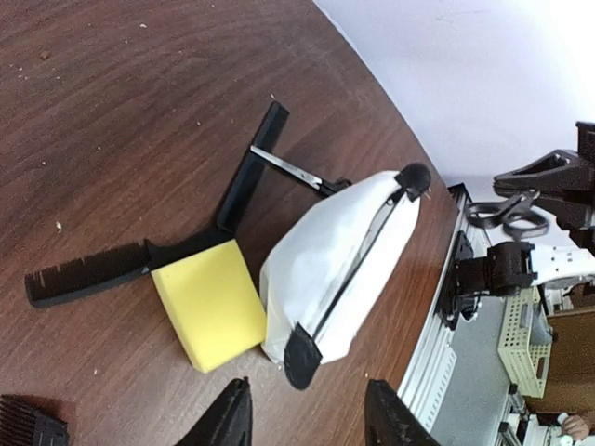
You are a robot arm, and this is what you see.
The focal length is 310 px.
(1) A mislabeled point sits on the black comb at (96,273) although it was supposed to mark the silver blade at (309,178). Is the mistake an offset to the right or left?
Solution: left
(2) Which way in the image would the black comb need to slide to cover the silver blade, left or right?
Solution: right
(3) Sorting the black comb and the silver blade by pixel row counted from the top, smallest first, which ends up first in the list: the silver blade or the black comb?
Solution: the silver blade
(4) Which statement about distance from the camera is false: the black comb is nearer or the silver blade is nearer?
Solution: the silver blade is nearer
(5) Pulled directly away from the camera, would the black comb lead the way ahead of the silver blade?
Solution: no
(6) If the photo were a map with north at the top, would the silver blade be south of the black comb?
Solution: no
